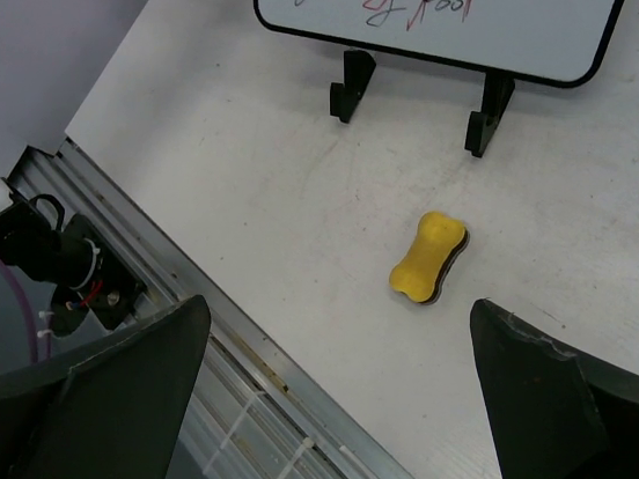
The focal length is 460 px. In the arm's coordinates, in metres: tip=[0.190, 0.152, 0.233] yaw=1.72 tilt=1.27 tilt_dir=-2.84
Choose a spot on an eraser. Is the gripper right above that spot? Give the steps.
Eraser: at (430, 258)
Spot straight below the gripper: (484, 369)
Gap right in the picture ≈ -0.032 m
Gap up in the picture ≈ 0.085 m
Picture right, in the arm's axes = (cos(yaw), sin(yaw)) = (cos(1.72), sin(1.72)) = (-0.149, 0.989)
Picture up, in the arm's axes = (-sin(yaw), cos(yaw)) = (-0.989, -0.149)
Move = gap right × picture right + gap up × picture up = -0.032 × (-0.149, 0.989) + 0.085 × (-0.989, -0.149) = (-0.079, -0.044) m
Goal = tip + move = (0.190, 0.152) + (-0.079, -0.044) = (0.111, 0.108) m
Length of the move = √((-0.079)² + (-0.044)²) = 0.090 m
Lined up (within 0.02 m)? 0.090 ≥ 0.02, so no
